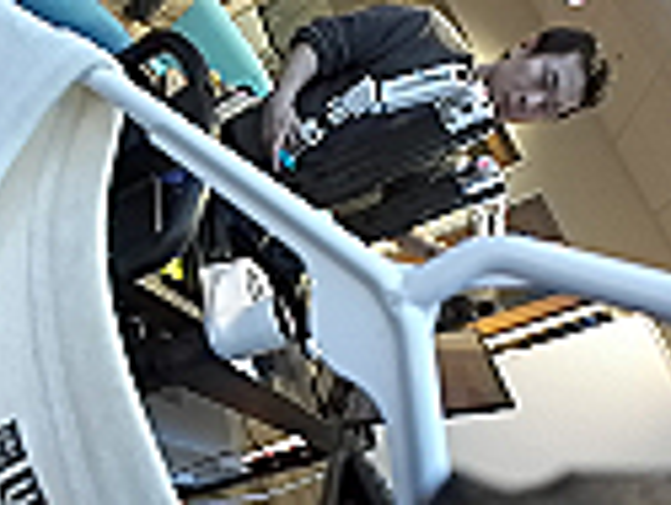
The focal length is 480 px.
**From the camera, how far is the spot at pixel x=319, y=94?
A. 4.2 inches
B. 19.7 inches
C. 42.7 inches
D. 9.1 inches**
C.

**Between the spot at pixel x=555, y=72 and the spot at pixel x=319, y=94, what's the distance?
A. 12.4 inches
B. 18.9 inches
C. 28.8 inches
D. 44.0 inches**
B.

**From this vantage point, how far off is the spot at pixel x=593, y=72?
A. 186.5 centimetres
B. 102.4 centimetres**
B.

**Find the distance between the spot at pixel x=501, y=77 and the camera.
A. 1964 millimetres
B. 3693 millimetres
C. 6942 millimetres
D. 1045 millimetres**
D.

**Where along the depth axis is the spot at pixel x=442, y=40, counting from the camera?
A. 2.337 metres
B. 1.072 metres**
B.

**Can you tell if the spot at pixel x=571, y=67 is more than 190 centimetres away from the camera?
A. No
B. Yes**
A.

